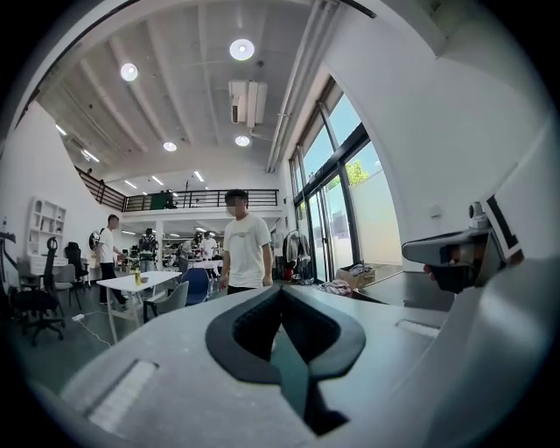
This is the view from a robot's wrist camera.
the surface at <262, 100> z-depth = 289 centimeters
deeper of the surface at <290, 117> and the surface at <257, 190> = The surface at <257, 190>
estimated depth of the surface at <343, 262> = 222 centimeters
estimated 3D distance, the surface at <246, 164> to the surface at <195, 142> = 229 centimeters
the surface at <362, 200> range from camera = 173 centimeters
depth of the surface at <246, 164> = 526 centimeters
